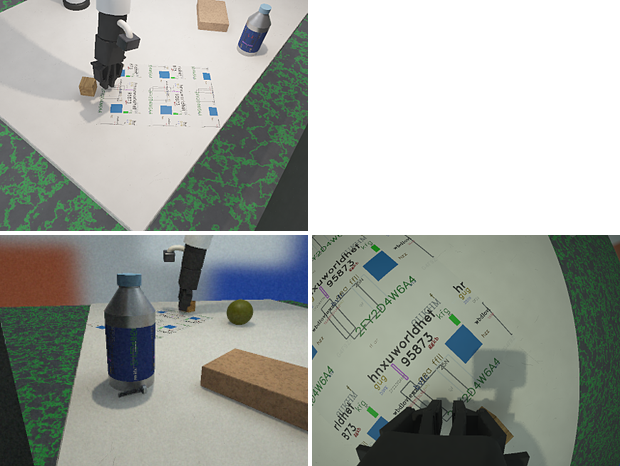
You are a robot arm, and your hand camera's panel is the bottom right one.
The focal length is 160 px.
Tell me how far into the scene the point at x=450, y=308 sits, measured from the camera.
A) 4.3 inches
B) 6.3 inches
B
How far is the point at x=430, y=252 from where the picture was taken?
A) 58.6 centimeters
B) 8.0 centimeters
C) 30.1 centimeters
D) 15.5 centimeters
D
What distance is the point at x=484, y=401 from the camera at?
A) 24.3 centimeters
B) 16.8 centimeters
B
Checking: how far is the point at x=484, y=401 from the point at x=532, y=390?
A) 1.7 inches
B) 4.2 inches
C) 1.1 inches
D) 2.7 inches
D
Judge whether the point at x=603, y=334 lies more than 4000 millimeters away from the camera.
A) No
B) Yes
A
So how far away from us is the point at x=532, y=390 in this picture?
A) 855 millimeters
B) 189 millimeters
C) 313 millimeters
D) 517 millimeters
B
